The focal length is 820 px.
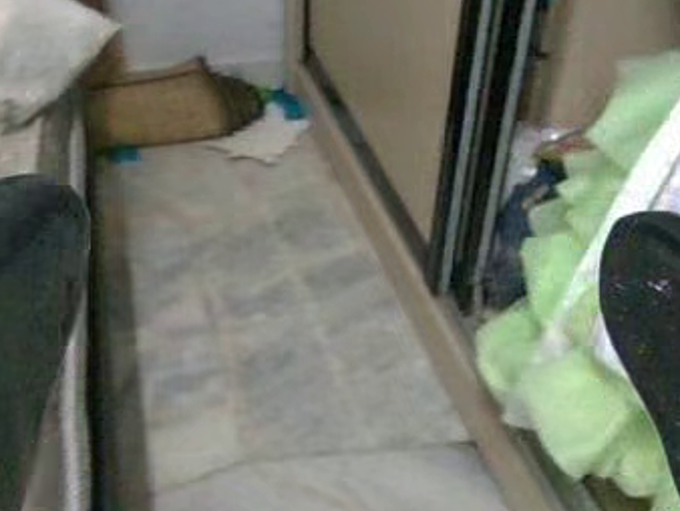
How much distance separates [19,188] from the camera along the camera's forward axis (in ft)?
0.299

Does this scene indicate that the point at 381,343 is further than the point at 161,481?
Yes

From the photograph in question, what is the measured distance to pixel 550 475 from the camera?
96.1 centimetres

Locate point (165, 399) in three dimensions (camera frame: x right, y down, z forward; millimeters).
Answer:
(-239, 196, 1136)

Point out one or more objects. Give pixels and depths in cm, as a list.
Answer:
- aisle (345,248): 142.2 cm

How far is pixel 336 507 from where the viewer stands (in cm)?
102.4

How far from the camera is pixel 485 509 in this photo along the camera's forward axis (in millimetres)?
1037

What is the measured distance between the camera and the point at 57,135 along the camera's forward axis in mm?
956

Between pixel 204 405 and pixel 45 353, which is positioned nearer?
pixel 45 353

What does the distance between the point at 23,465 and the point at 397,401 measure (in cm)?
109.5

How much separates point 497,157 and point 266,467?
0.482 meters

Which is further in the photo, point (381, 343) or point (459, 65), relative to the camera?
point (381, 343)

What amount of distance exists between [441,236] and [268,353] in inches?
12.04

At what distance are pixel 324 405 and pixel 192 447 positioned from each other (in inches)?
7.44

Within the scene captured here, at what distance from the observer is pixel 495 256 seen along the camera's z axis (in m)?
1.077

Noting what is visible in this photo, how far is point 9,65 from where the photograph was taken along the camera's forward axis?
881 mm

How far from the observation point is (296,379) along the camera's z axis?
1.183 metres

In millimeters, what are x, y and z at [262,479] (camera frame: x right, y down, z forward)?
(-98, 277, 1047)
